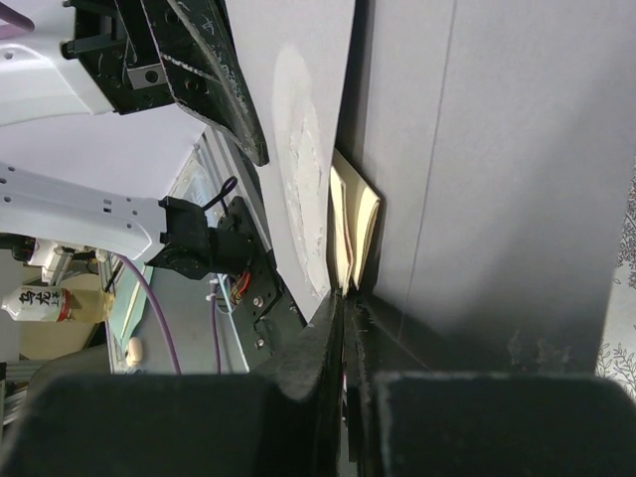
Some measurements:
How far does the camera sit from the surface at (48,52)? approximately 288 millimetres
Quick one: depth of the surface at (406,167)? approximately 103 millimetres
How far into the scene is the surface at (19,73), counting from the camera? approximately 294 millimetres
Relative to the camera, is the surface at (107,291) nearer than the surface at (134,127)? no
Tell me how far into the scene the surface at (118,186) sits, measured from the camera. approximately 840 millimetres
